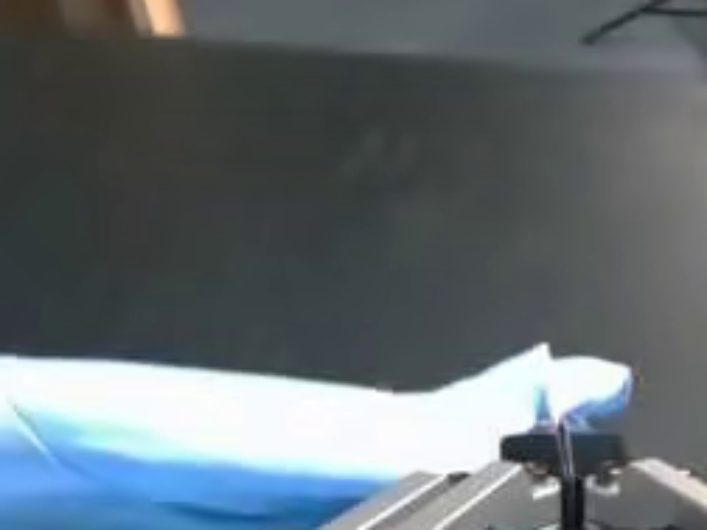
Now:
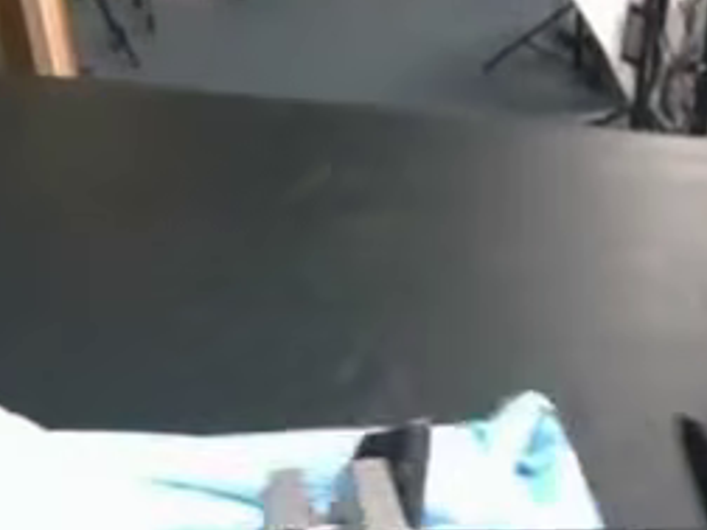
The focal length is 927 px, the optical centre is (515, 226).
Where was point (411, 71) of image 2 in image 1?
out of view
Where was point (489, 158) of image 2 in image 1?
[541, 119]
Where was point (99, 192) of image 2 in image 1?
[168, 172]
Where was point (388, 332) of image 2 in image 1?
[428, 335]
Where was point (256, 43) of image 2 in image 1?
out of view
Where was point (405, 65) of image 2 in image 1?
out of view
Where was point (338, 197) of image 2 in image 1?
[389, 173]
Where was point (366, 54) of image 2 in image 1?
out of view
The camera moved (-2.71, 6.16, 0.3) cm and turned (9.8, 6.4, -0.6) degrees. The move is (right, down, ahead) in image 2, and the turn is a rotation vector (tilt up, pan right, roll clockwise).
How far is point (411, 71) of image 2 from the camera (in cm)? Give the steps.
Match in image 1: out of view, so can't triangulate
Estimated depth ≈ 324.2 cm
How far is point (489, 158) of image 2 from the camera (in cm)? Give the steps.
Match in image 1: (541, 119)
Lens distortion: small
With the camera's turn undone = (541, 119) rotated by (-9.8, -6.4, 0.6) degrees = (437, 278)
Parallax in y = 278 - 158 = 120 px
Pixels from centre = 278 - 226 = 52 px
Depth = (focal length × move down - pixels from centre × move ahead) / parallax = (927 × 6.16 - 52 × 0.3) / 120 = (5710.32 - 15.6) / 120 = 5694.72 / 120 = 47.5 cm
